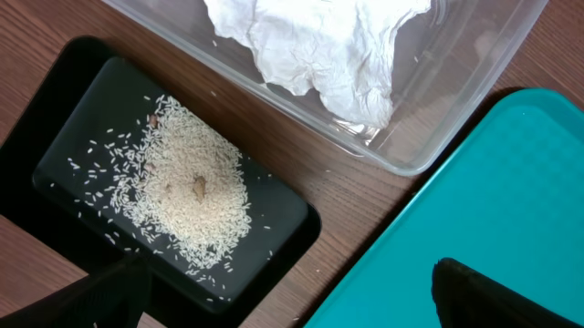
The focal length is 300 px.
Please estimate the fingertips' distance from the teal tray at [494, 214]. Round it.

about 30 centimetres

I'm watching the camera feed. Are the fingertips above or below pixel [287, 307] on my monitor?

above

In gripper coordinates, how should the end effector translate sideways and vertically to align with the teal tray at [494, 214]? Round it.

21 centimetres to the right, 11 centimetres down

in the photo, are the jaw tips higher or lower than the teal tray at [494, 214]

lower

